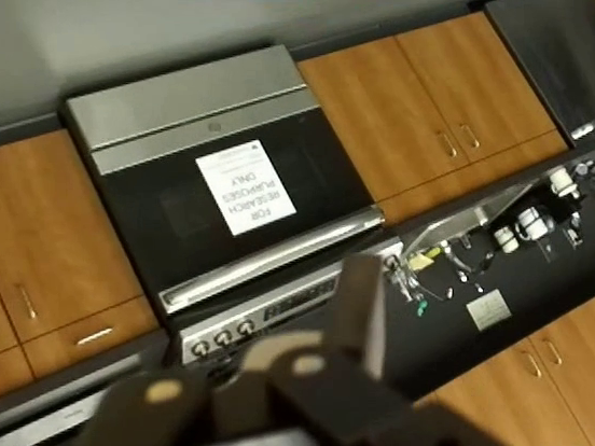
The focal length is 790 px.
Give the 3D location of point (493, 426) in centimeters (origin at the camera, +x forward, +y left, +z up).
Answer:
(274.4, -68.8, -72.2)

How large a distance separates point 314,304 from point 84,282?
27.80 inches

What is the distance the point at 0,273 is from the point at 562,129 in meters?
2.061

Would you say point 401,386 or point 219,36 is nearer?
point 219,36

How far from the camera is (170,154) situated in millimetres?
2605

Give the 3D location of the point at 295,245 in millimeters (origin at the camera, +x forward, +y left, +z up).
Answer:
(2547, 0, -69)

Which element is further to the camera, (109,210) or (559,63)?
(559,63)

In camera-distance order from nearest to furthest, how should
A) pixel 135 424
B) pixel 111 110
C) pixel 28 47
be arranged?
1. pixel 135 424
2. pixel 28 47
3. pixel 111 110

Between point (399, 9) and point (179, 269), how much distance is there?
1.356 metres

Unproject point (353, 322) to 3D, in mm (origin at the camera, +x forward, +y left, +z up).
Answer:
(129, -9, -16)

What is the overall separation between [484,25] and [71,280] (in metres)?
1.903

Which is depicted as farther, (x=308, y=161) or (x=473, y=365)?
(x=473, y=365)

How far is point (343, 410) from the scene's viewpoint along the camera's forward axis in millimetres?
105

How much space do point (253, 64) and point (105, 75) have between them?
49.7cm

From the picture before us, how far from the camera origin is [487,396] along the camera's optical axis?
278.6cm

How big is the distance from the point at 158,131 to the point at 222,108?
0.221 m

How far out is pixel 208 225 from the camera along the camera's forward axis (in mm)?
2540

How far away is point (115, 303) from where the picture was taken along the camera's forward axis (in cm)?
245.3

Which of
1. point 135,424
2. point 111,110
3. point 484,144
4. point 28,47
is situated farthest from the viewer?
point 484,144

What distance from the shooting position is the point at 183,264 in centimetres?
247.7

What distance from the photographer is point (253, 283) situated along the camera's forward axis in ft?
8.207

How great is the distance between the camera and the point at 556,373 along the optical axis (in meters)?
2.867

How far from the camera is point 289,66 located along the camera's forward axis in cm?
282.5
